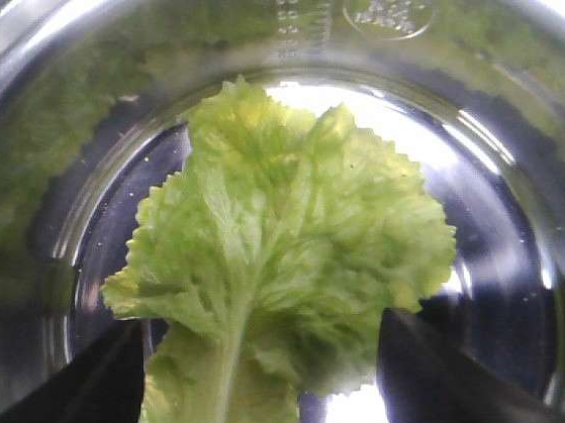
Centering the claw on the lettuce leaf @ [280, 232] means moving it 0.006 m to the right and 0.021 m up.
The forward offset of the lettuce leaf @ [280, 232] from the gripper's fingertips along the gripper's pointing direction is 0.019 m.
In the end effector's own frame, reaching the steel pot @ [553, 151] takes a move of 0.080 m to the right, 0.039 m up and 0.032 m forward.
